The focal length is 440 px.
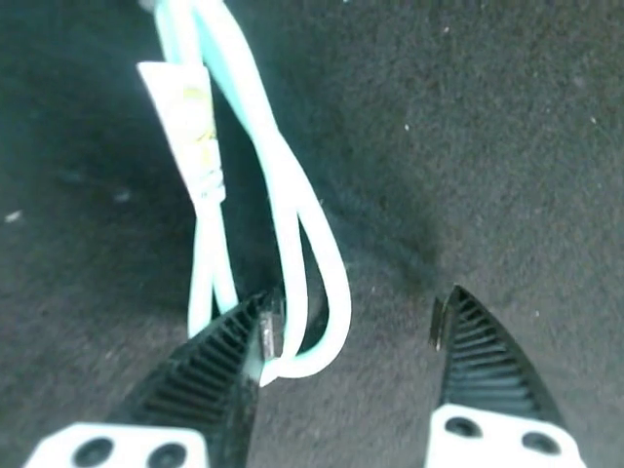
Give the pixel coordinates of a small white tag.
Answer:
[190, 122]

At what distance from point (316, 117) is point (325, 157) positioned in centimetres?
1.2

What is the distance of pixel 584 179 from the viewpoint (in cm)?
15.0

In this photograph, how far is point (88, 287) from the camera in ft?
0.396

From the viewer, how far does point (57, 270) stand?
118 millimetres

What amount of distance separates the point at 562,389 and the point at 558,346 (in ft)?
0.065

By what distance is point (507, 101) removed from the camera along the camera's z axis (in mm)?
137

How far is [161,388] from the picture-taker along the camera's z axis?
0.296 feet

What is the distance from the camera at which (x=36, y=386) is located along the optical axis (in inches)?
4.80

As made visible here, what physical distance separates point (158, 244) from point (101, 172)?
0.078ft

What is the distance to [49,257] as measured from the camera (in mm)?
117

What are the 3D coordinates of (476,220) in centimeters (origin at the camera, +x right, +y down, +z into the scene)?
(5.0, -0.4, 14.3)

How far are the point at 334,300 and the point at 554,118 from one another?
3.62 inches

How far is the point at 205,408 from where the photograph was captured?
0.087m

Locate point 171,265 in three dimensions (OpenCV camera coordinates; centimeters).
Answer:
(-4.3, 0.9, 12.6)
